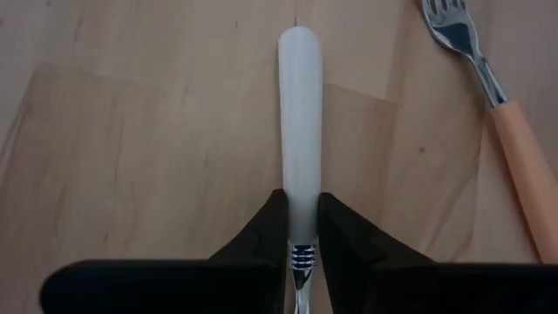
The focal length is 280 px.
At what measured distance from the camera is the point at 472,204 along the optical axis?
0.10 m

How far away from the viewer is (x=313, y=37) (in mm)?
82

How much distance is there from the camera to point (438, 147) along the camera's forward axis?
0.10 meters

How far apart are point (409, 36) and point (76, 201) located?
0.380ft

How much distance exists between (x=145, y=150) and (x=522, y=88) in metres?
0.13

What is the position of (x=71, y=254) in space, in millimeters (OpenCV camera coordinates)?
(-62, 28, 82)

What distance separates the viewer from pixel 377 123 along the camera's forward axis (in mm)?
90

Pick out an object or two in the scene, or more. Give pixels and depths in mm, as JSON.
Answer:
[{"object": "handle", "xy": [300, 166], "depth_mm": 82}]

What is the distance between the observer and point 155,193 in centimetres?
8.3

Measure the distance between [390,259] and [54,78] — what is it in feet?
0.33

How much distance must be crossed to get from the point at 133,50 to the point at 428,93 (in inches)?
3.75

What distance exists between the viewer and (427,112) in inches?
3.69

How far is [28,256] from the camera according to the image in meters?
0.08

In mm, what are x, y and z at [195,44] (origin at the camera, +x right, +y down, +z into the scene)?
(-25, -34, 82)

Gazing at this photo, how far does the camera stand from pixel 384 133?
9.1 cm
